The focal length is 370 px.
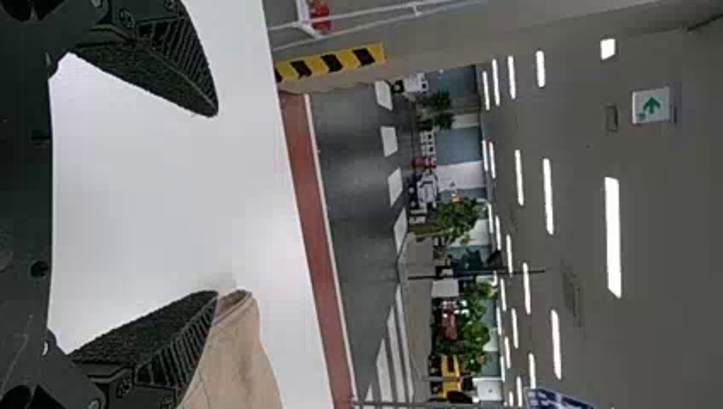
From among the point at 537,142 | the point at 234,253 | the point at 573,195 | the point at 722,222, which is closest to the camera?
the point at 234,253

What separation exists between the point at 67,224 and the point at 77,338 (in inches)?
3.27

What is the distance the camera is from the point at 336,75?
92.20 inches

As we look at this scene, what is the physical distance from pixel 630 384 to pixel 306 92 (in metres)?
4.398

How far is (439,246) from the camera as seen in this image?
31.461ft

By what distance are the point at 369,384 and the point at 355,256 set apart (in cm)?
143.3

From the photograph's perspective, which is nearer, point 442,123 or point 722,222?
point 722,222

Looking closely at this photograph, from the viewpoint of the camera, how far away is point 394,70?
2506 millimetres

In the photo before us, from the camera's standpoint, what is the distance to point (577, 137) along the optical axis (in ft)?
15.454

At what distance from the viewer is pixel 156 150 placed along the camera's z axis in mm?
355

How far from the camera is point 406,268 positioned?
7379 millimetres

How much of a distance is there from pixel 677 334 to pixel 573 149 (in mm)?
2616

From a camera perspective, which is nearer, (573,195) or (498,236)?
(573,195)

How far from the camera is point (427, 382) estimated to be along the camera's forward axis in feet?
28.156

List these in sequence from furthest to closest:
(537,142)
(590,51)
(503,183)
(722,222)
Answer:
1. (503,183)
2. (537,142)
3. (590,51)
4. (722,222)

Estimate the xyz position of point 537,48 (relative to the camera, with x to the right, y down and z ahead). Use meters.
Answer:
(1.186, -1.042, 2.468)

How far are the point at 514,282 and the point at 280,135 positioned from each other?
31.257 feet

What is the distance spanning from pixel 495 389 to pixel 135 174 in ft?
37.563

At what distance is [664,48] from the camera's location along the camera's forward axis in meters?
2.729

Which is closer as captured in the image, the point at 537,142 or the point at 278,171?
the point at 278,171

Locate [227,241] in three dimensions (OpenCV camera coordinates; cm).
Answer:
(-16.5, 4.7, 45.3)

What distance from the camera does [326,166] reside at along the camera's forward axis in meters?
3.472

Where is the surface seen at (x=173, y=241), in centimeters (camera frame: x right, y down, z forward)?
(-18.8, 3.8, 36.6)
